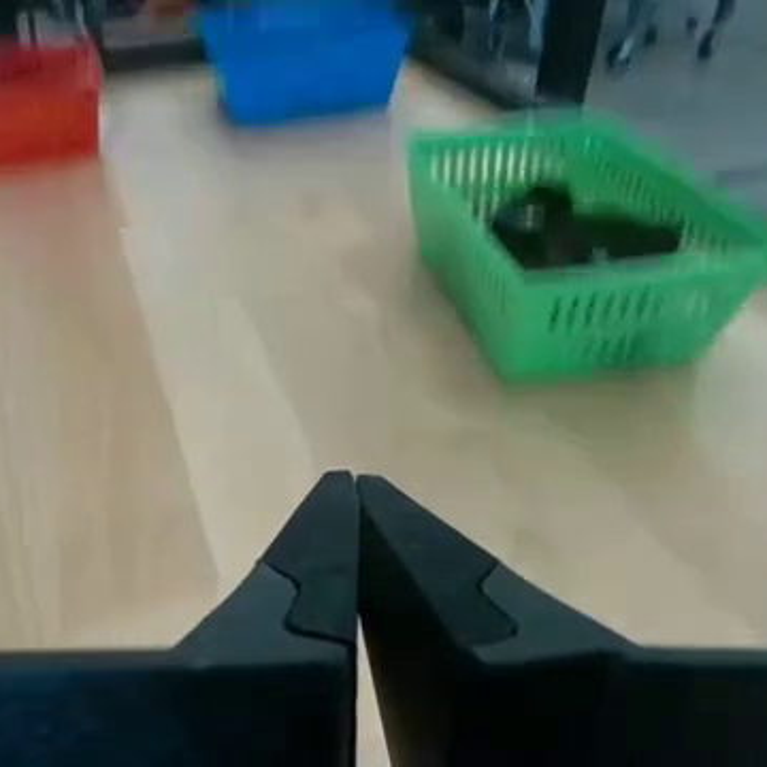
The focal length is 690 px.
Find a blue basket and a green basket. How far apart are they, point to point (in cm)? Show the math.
Blue basket: at (307, 56), depth ≈ 50.2 cm
Green basket: at (580, 320), depth ≈ 26.3 cm
Difference in the image plane ≈ 23.8 cm
Depth difference = 50.2 - 26.3 = 23.9 cm
Straight-line distance = √(difference in the image plane² + depth difference²) = √(23.8² + 23.9²) = 33.7 cm
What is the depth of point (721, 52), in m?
3.45
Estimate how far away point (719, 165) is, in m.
2.37
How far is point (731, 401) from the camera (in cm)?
27.9
